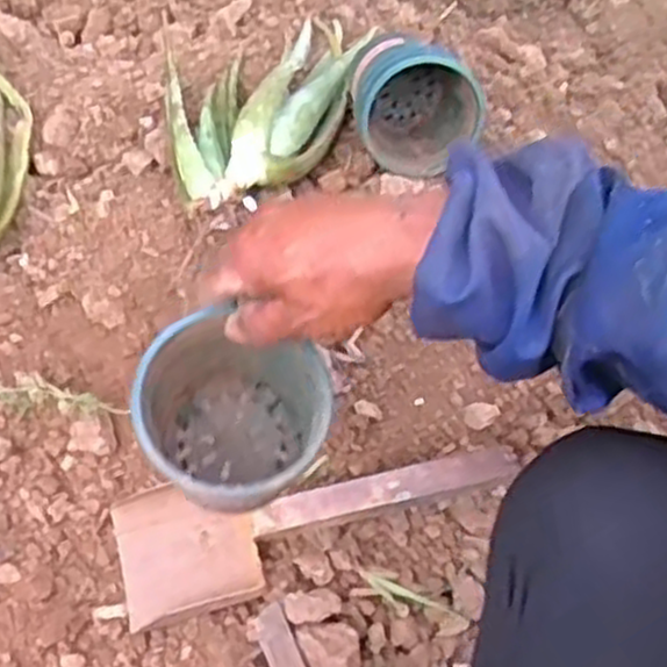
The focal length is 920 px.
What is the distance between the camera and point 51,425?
75.4cm

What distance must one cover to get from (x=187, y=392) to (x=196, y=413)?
1.5cm

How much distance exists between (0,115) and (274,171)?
11.76 inches

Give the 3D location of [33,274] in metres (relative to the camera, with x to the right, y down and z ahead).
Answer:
(-0.250, -0.049, 0.755)

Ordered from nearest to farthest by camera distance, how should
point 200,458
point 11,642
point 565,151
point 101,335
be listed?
point 565,151
point 200,458
point 11,642
point 101,335

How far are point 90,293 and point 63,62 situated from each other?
1.014 ft

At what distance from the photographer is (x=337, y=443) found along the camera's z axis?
69.1 centimetres

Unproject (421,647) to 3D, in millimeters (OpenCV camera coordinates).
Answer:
(63, 225, 672)

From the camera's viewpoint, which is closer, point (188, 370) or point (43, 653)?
point (188, 370)

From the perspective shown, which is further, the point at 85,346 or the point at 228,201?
the point at 85,346

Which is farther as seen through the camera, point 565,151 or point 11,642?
point 11,642

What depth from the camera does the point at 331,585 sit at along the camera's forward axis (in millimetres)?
665

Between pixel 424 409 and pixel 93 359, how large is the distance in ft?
0.884

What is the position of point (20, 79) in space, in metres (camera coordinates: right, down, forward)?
(-0.303, -0.246, 0.869)

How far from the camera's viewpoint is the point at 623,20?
96.6cm

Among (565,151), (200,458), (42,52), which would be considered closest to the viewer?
(565,151)

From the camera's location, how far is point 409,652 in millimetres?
669

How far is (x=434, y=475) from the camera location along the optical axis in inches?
25.23

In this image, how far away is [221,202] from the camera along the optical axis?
2.217ft

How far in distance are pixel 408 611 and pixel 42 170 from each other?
487 millimetres

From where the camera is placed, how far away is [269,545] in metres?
0.670

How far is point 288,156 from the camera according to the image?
0.693 m

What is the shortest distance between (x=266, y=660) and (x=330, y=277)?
32.0cm
